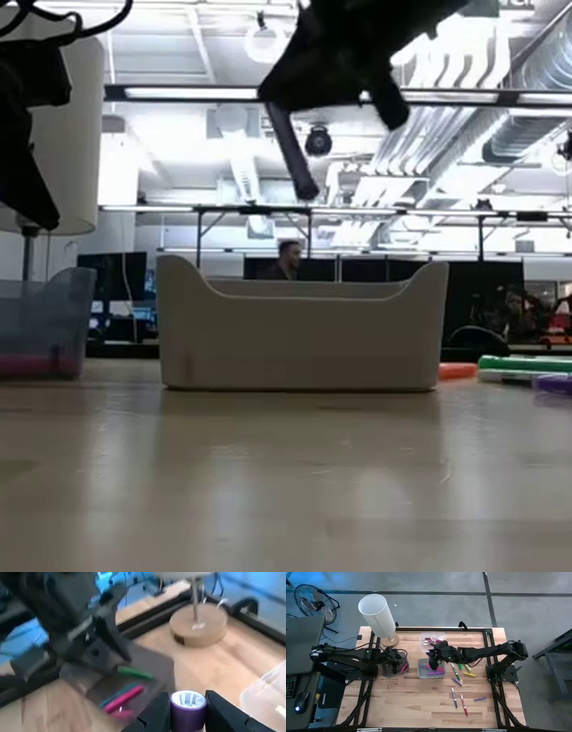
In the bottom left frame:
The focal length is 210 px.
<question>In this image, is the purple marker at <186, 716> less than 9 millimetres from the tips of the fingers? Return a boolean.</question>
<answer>false</answer>
